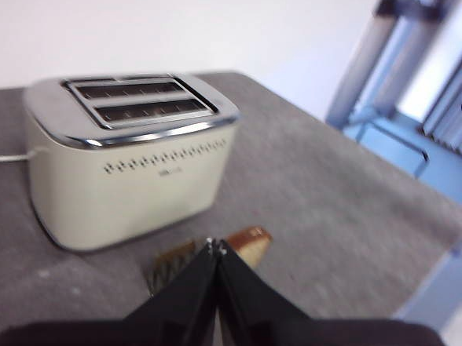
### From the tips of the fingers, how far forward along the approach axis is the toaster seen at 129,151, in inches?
9.6 in

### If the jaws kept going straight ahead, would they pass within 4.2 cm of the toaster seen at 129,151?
no

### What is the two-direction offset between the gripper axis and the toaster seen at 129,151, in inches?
3.6 in left, then 1.2 in down

